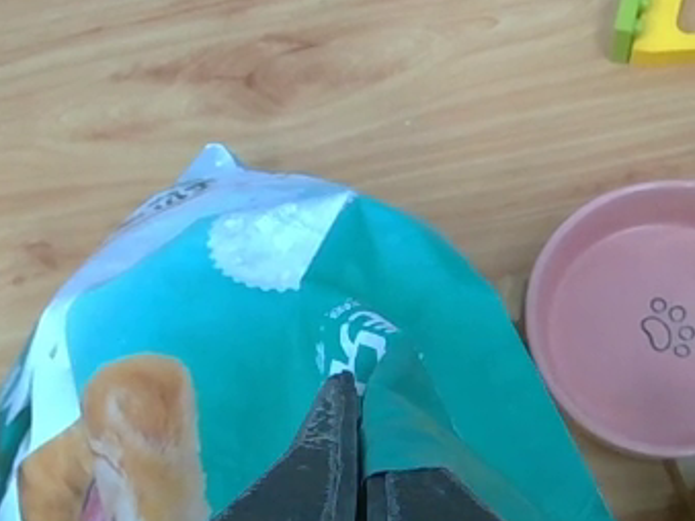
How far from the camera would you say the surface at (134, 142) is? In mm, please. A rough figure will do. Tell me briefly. 534 millimetres, roughly.
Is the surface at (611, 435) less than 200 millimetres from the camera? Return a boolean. false
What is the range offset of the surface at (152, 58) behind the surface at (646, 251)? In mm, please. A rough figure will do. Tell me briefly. by 129 millimetres
